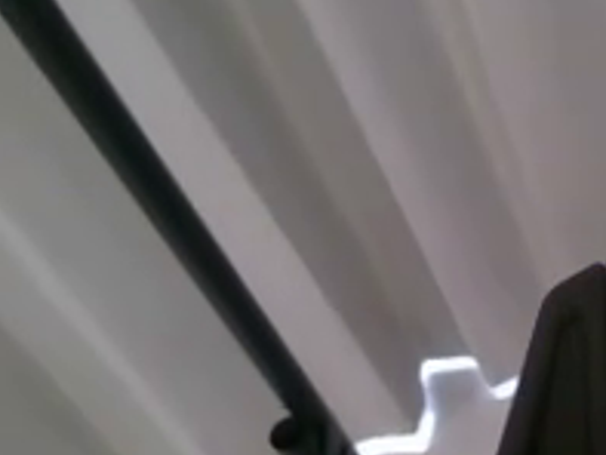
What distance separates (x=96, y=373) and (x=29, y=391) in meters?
0.101

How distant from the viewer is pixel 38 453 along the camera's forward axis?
1357mm

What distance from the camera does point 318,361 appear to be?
1.311 metres

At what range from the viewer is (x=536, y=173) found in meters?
1.051

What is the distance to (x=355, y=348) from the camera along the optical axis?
131.7cm

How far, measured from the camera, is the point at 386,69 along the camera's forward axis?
98.4 centimetres

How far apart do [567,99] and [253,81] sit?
308 mm

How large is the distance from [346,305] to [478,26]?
43.5cm

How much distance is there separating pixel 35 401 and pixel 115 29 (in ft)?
1.735

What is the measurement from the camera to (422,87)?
0.989 m

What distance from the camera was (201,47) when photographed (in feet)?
3.345

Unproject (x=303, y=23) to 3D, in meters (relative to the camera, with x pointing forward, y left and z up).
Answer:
(0.967, -0.006, 0.186)

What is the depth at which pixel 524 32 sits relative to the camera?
93.6cm

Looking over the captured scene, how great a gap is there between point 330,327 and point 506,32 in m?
0.486

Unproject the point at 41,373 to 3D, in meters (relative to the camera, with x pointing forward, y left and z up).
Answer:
(1.310, 0.309, -0.182)

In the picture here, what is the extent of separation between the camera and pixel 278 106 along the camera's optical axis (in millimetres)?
1047

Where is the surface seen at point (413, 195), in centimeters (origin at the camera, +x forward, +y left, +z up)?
(108.8, -12.1, 3.4)

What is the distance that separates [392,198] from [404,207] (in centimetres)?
2.0
